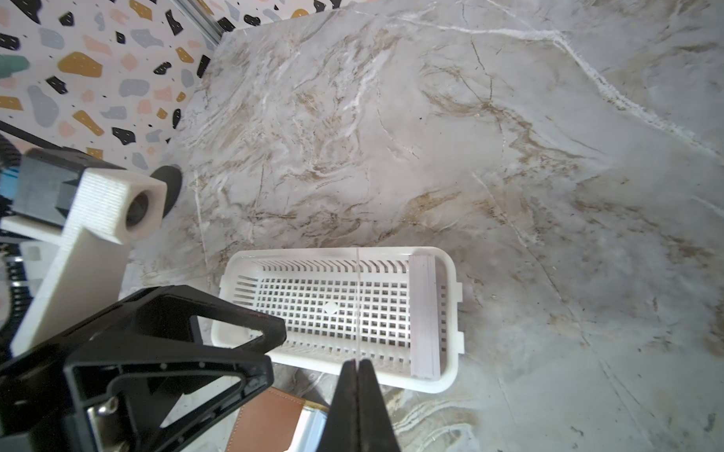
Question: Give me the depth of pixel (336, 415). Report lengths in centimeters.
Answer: 7 cm

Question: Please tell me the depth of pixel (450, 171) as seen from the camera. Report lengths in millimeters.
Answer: 293 mm

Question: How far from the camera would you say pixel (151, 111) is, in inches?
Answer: 24 in

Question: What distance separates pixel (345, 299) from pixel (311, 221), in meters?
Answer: 0.11 m

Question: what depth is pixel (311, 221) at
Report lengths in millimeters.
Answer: 350 mm

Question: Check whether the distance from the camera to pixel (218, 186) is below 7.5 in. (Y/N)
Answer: N

